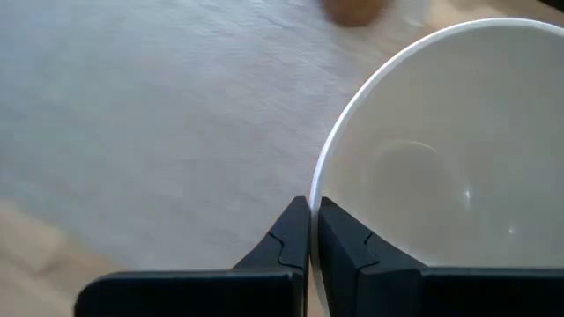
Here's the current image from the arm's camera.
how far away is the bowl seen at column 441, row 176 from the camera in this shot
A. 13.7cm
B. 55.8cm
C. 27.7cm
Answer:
A
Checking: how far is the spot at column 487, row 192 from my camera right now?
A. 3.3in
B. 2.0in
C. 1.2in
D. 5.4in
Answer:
D
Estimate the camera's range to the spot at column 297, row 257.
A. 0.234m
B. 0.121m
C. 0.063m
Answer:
C
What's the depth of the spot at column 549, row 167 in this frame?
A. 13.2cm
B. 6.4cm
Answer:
A
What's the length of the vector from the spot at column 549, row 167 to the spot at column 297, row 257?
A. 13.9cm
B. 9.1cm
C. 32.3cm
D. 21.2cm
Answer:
A
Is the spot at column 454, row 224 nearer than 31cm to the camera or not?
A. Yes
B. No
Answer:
A
